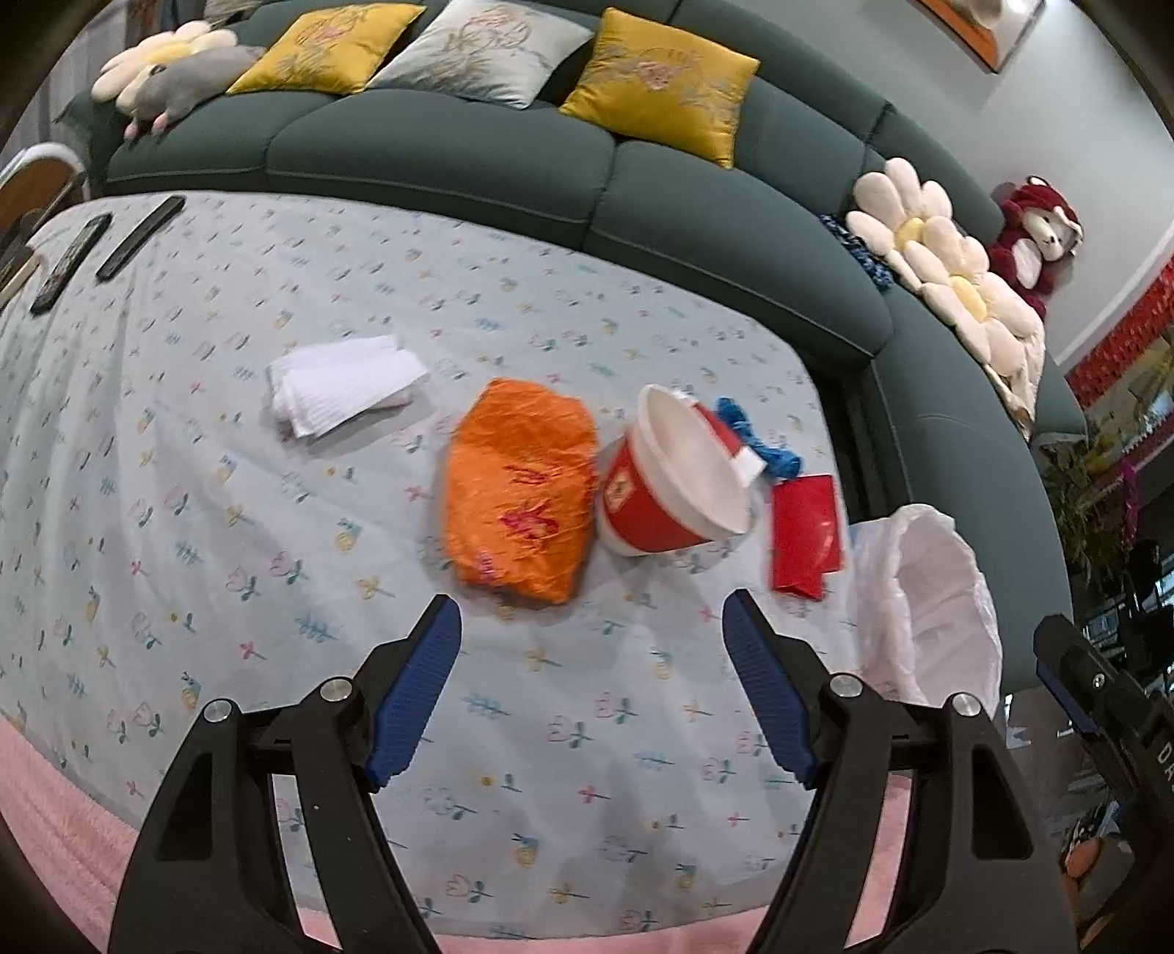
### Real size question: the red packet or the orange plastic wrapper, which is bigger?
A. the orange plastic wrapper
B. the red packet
A

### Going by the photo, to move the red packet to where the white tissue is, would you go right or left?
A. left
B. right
A

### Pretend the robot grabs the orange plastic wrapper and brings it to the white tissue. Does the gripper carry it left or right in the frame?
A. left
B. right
A

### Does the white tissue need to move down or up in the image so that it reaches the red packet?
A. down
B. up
A

